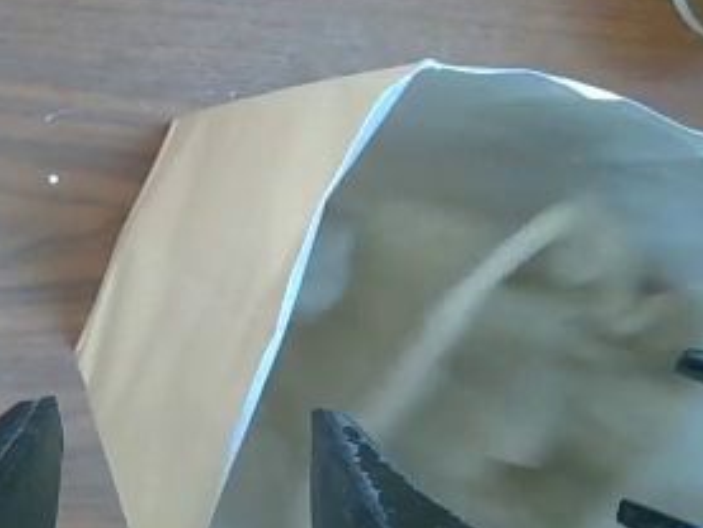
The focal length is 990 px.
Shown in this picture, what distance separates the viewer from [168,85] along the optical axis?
0.421 m

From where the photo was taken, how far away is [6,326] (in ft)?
1.343

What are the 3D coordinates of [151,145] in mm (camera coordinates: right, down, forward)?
(-87, -51, 421)

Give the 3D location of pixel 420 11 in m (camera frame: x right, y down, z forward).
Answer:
(0.030, -0.115, 0.456)

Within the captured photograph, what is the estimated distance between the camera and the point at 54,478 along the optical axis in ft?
0.446

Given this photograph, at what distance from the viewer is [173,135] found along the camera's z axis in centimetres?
38.3

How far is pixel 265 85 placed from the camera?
0.436 metres

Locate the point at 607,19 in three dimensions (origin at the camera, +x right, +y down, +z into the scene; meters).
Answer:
(0.121, -0.117, 0.488)

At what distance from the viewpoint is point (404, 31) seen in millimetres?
454

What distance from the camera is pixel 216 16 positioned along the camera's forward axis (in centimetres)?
42.5

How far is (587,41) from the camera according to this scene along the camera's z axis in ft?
1.592

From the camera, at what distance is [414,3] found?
0.455 metres
